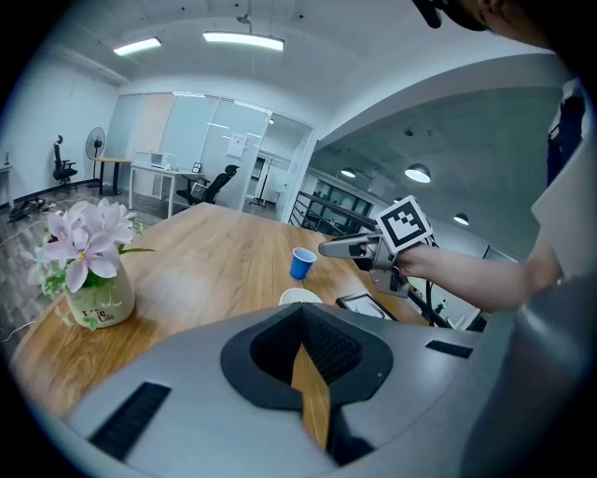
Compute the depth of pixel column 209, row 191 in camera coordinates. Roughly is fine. It's roughly 194cm from the lens.
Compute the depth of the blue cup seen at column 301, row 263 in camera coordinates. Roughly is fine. It's roughly 39cm from the lens.
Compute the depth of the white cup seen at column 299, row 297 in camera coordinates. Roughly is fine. It's roughly 25cm from the lens.
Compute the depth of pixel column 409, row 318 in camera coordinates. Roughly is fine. It's roughly 38cm from the lens.
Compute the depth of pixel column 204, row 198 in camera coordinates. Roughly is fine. It's roughly 194cm from the lens.
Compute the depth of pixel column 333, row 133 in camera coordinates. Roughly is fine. It's roughly 217cm from the lens.
